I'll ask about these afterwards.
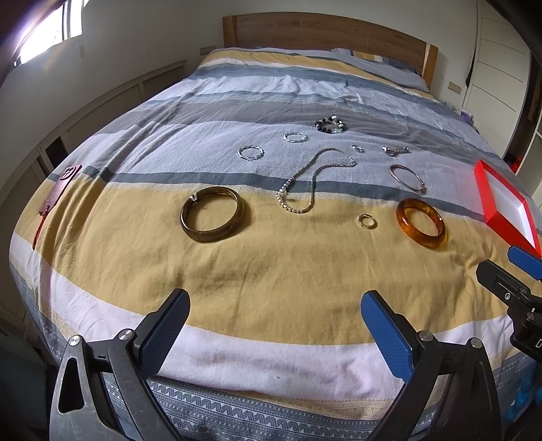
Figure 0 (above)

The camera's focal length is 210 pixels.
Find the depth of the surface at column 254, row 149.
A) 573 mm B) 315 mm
B
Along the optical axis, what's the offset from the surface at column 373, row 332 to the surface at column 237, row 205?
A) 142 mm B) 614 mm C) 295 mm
A
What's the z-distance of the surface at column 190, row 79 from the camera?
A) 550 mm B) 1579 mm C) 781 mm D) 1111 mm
C
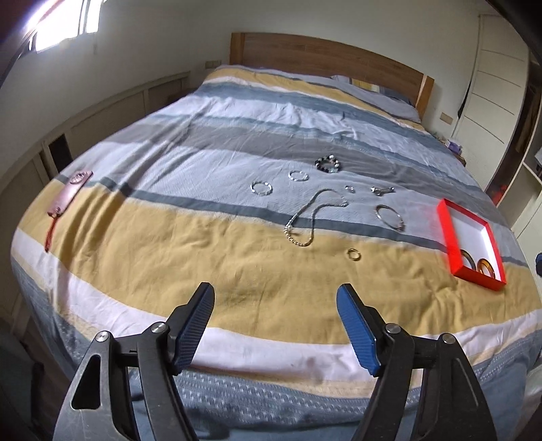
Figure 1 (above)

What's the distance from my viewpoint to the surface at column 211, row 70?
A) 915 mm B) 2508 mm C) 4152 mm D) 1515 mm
D
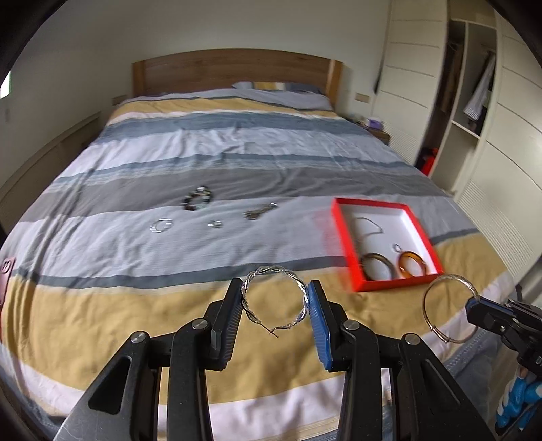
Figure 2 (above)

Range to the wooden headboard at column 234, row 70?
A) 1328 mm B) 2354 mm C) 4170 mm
A
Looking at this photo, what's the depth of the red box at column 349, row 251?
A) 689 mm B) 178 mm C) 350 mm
C
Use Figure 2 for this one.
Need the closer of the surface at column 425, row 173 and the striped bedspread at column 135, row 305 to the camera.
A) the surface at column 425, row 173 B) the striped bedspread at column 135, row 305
B
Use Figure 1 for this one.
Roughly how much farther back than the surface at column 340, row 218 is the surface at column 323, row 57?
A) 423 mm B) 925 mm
B
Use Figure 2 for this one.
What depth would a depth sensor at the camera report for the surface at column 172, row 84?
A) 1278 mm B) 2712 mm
A
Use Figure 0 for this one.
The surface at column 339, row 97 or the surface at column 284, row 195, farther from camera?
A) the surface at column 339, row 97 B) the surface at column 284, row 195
A
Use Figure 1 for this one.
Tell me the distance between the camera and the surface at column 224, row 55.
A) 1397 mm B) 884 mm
A
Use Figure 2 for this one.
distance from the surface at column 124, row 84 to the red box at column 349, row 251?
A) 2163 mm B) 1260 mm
A
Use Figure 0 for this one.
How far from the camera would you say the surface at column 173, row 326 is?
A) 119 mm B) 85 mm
B
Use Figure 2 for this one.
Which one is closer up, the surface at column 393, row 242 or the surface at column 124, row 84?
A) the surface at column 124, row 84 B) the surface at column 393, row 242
B
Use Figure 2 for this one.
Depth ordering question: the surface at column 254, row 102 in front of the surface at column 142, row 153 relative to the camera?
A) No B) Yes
A
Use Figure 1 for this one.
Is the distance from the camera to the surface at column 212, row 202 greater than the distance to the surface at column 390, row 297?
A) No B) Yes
B
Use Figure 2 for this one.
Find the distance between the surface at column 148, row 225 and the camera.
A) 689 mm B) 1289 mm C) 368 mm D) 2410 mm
C
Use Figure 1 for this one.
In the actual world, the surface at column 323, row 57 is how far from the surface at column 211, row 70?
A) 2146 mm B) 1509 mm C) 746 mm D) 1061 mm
D
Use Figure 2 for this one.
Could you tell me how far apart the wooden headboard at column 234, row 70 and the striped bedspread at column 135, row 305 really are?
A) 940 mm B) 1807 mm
B
